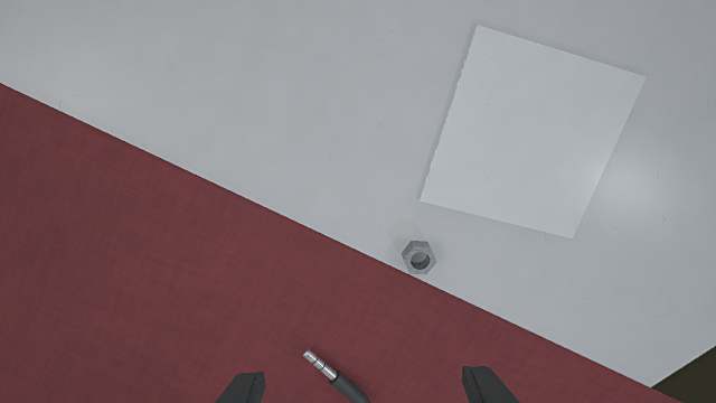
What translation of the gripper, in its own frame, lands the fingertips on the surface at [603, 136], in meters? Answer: right by 0.151 m, then up by 0.052 m, then forward by 0.153 m
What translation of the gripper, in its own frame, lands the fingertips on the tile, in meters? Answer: right by 0.103 m, then up by 0.054 m, then forward by 0.151 m
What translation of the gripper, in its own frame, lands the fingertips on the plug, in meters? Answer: left by 0.015 m, then down by 0.118 m, then forward by 0.143 m
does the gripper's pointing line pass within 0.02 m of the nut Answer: no
